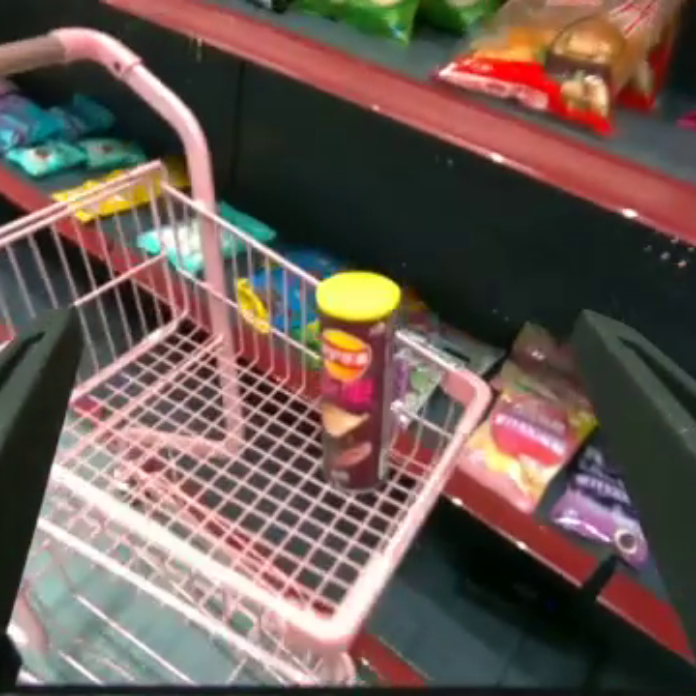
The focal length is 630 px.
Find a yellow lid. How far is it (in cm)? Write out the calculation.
Pixel: (354, 296)
Edge pixels: (316, 296), (401, 296)
Size in pixels = 401 - 316 = 85 px
True size ~ 7.0 cm
Distance = focal length * true size / size in pixels = 630 * 7.0 / 85 = 51.9 cm
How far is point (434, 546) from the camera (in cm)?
114.0
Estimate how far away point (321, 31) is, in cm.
69.6
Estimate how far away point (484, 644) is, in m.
1.03
